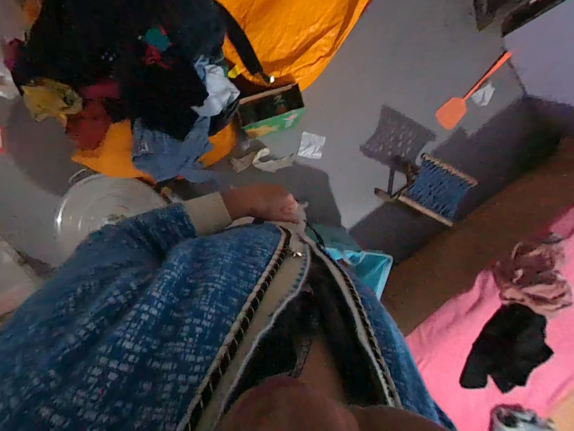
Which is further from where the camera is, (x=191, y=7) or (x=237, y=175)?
(x=237, y=175)

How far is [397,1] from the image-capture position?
4.682 feet

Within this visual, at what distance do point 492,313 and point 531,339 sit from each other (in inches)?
6.11

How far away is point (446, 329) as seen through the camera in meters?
1.035

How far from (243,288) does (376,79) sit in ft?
5.718

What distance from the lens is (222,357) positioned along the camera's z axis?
0.603ft

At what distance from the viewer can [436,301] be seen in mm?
1282

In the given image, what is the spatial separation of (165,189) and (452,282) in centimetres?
130.6

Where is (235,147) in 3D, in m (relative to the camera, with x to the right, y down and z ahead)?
(-0.268, -0.358, 1.327)

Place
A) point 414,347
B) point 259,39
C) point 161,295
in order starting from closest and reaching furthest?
point 161,295 < point 259,39 < point 414,347

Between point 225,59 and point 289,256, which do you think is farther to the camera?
point 225,59

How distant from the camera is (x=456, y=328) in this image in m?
1.021

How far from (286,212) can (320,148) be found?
3.091ft

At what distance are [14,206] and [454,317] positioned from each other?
2.271m

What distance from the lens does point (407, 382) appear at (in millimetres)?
253

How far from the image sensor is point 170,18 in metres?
0.661

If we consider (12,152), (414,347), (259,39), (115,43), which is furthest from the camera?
(12,152)

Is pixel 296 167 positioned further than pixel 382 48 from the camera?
No

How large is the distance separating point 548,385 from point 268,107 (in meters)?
1.539

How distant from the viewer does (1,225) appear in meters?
1.382

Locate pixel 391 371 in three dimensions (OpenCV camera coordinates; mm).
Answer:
(105, 156, 253)

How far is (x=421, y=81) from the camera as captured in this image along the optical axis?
148.3 cm

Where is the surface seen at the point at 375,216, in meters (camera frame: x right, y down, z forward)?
(0.529, 0.008, 1.508)
